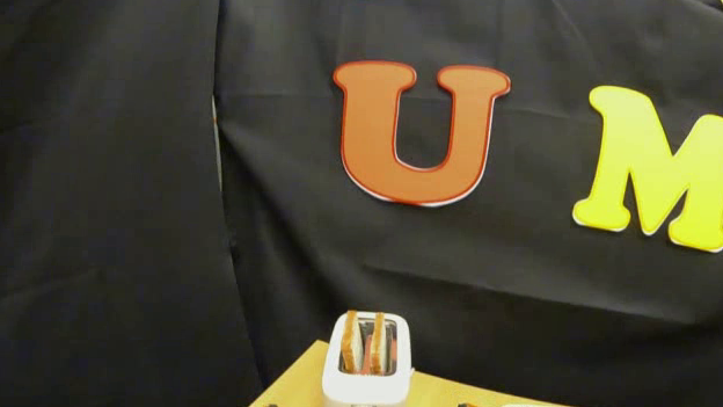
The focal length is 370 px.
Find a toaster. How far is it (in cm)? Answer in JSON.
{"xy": [365, 394], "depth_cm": 41.0}
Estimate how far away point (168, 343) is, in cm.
73.1
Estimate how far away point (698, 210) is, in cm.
46.7
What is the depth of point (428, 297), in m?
0.697
